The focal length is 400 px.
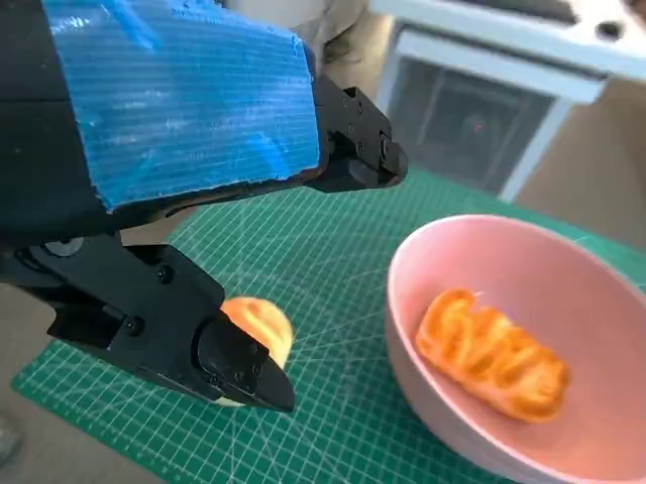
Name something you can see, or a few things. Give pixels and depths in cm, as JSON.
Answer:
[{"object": "bun", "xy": [257, 328], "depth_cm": 27.1}]

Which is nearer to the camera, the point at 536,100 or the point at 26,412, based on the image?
the point at 26,412

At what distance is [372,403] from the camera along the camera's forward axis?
28.8 cm

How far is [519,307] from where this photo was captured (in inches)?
12.97

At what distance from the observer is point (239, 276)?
34.9 centimetres

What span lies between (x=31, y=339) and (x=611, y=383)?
1.350 feet

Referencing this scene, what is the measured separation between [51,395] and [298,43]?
28.7cm

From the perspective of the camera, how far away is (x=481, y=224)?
29.9 centimetres

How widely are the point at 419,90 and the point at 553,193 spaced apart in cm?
87.7

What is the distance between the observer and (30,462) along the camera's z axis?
0.234 m

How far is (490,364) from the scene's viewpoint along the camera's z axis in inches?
10.60

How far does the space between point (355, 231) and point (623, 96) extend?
10.195ft

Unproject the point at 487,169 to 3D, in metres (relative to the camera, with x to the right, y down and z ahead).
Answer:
(0.564, -0.255, 1.346)

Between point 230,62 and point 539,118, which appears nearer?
point 230,62

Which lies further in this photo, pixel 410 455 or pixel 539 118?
pixel 539 118

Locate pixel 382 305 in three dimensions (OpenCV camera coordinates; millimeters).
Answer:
(53, 54, 351)

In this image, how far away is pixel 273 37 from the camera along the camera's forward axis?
2.94 inches

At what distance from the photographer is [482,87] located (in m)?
1.153
